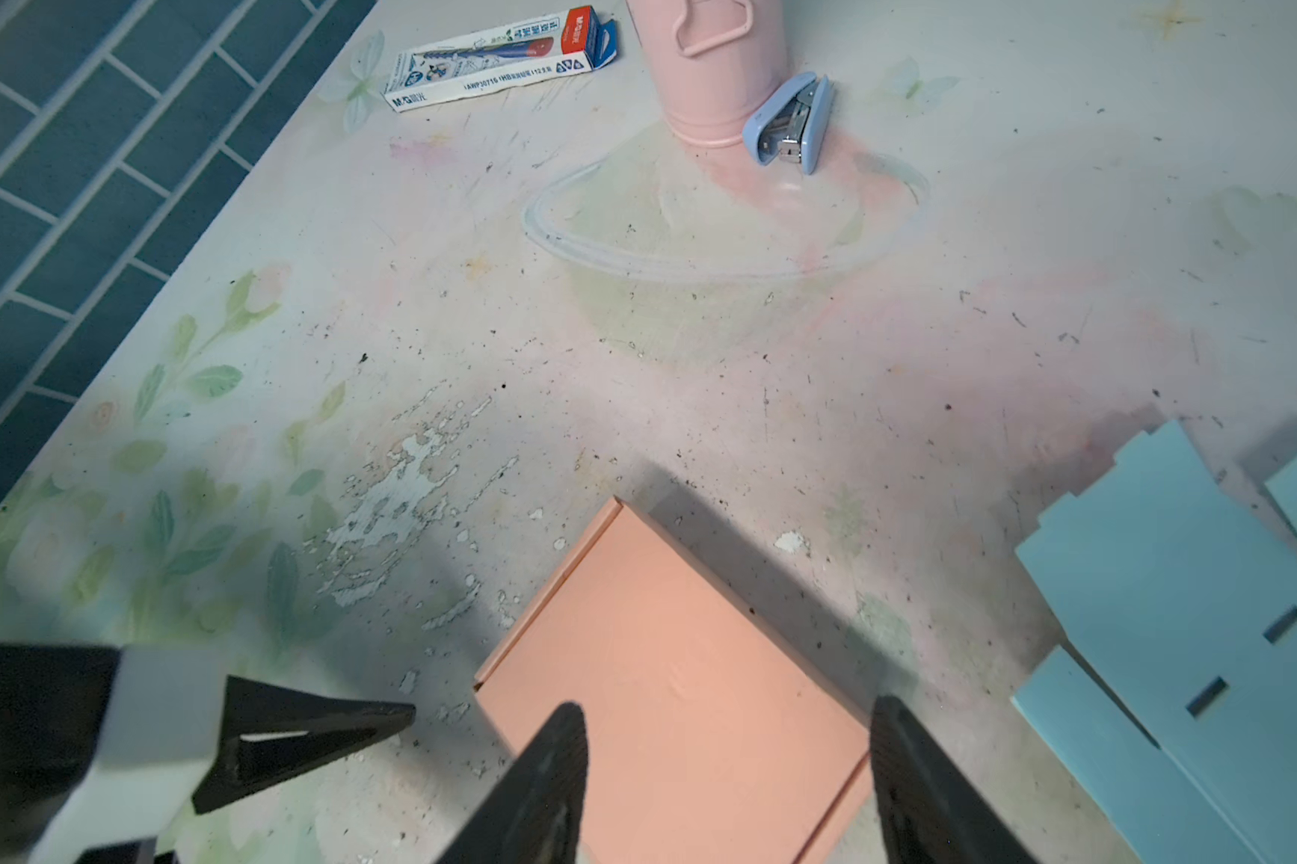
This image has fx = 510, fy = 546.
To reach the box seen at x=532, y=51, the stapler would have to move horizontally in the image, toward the left.
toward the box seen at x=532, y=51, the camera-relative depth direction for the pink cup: farther
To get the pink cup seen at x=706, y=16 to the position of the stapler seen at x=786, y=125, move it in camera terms 5 centimeters to the right, 3 centimeters down and 4 centimeters forward.
